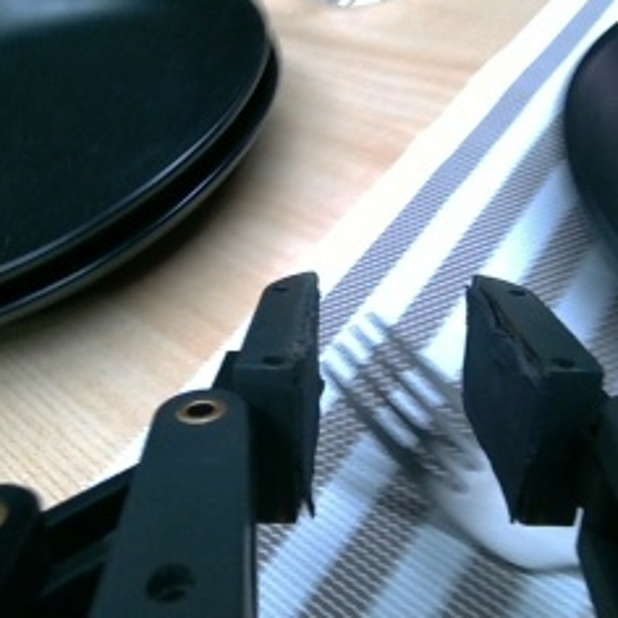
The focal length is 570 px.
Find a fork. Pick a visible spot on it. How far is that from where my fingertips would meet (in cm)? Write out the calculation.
Where the fingertips would meet: at (392, 337), depth ~ 11.2 cm
Fork: at (407, 407), depth ~ 13.7 cm
Ahead = object depth - fingertip depth = 13.7 - 11.2 = 2.5 cm
Right of the fingertips ~ 0.6 cm
Down from the fingertips ~ 1.8 cm
Total distance = sqrt(ahead**2 + right**2 + down**2) = sqrt(2.5**2 + 0.6**2 + 1.8**2) = 3.1 cm
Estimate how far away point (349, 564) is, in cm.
11.7
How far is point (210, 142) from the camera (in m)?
0.16
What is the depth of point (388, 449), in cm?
13.1
